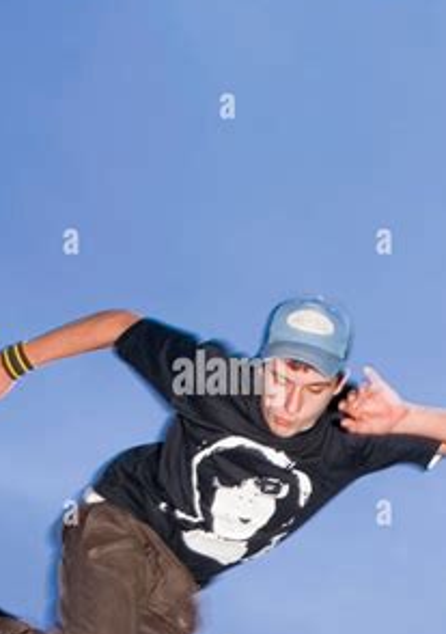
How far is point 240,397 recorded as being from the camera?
580 cm

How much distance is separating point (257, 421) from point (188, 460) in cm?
35

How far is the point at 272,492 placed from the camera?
5.80 meters

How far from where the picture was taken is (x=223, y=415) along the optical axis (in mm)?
5793

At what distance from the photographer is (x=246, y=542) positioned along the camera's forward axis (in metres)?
5.97

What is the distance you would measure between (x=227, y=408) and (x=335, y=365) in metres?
0.48

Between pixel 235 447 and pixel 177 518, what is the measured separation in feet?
1.34

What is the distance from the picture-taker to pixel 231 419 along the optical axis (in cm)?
579

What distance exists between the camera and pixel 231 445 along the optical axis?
19.1 feet

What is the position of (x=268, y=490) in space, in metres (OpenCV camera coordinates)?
(0.18, 0.67, 5.80)

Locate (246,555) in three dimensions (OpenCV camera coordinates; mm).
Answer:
(97, 973, 6101)

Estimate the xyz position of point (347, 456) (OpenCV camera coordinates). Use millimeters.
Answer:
(490, 545, 5880)

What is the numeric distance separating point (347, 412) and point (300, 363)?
1.48ft

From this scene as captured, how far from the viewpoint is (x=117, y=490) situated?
611 centimetres

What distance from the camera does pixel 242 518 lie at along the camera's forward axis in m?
5.86

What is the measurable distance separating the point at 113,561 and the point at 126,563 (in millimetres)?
57

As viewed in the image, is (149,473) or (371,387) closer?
(371,387)

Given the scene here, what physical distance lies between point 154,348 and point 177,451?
0.42 meters

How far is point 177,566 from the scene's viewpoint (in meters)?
6.10
